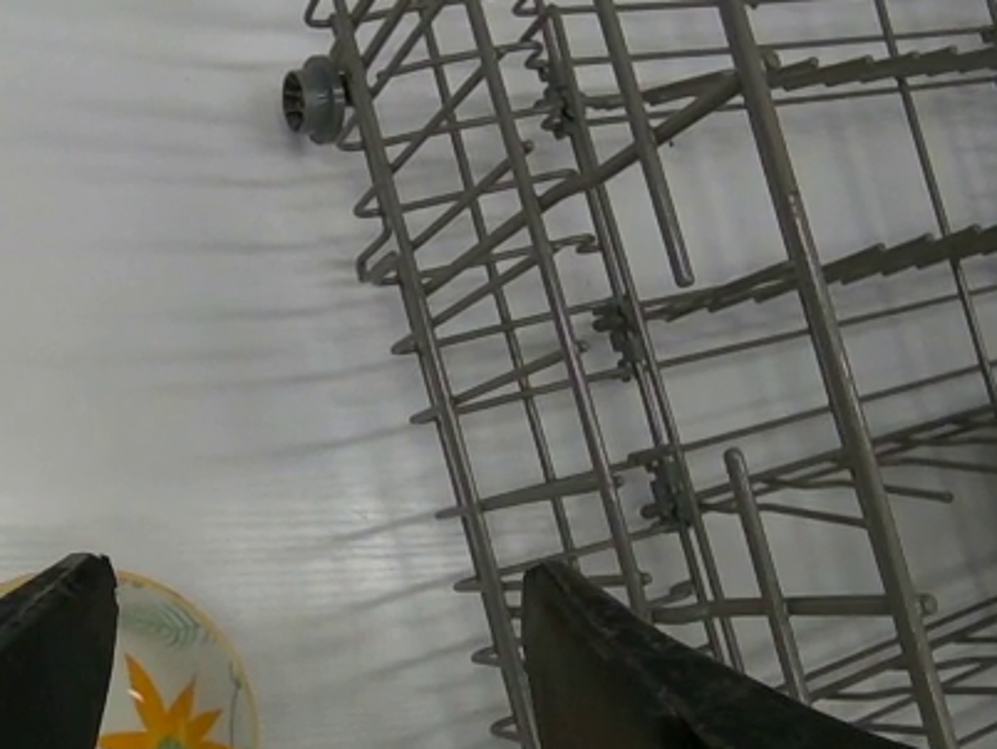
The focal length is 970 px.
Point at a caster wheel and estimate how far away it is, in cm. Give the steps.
Position in the image: (311, 93)
Edge pixels: (314, 58), (314, 140)
Size in the image = 140 - 58 = 82 px
Physical size ≈ 3.3 cm
Depth = focal length * physical size / size in the image = 970 * 3.3 / 82 = 39.0 cm
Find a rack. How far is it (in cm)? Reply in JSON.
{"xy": [757, 244], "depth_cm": 50.7}
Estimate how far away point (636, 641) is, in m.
0.104
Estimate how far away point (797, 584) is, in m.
0.478
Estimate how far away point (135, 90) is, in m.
0.408
